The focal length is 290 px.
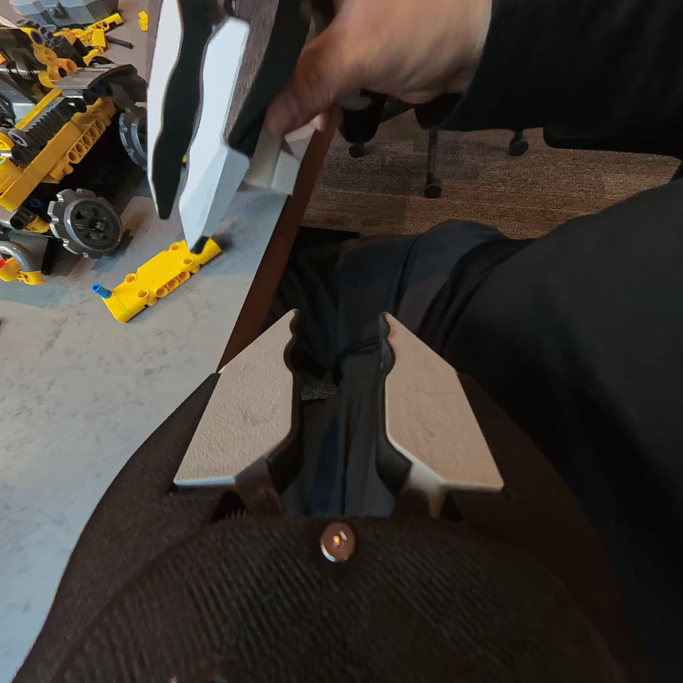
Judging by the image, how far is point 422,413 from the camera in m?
0.08

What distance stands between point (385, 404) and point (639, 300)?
0.340 feet

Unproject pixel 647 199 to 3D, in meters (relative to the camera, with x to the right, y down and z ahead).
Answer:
(0.132, -0.062, 0.124)

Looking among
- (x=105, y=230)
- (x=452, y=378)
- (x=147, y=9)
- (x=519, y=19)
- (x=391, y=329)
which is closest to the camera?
(x=452, y=378)

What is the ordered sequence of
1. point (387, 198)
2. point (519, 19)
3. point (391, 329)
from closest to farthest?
point (391, 329)
point (519, 19)
point (387, 198)

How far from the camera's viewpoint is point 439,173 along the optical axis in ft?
3.69

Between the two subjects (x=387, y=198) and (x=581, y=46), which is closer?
(x=581, y=46)

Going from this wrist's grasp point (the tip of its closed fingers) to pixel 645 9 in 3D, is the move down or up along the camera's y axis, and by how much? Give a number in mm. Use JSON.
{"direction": "up", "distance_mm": 150}

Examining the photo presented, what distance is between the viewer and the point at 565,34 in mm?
148

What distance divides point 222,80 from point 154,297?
4.59 inches

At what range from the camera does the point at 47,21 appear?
0.34 metres

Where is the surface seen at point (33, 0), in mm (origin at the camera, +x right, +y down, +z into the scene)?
(-343, -379, 319)

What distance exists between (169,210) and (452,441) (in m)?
0.20

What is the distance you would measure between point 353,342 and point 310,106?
0.567 ft

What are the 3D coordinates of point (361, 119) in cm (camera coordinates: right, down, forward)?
(1.3, -14.9, 19.2)

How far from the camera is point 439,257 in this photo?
10.85 inches

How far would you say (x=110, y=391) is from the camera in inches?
6.10

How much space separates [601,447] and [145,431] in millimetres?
197

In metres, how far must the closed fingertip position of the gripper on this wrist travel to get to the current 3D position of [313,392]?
0.17

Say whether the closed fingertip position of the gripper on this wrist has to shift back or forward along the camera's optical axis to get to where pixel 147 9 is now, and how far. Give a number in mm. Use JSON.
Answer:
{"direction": "forward", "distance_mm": 201}

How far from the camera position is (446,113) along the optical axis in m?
0.18

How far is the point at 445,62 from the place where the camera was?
0.15 metres

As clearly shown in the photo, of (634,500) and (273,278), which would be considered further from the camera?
(273,278)

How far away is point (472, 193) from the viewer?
3.507ft

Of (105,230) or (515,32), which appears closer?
(515,32)

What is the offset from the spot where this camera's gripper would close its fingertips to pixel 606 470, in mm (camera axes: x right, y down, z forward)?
(94, 61, -51)

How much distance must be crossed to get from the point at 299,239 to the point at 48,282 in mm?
869
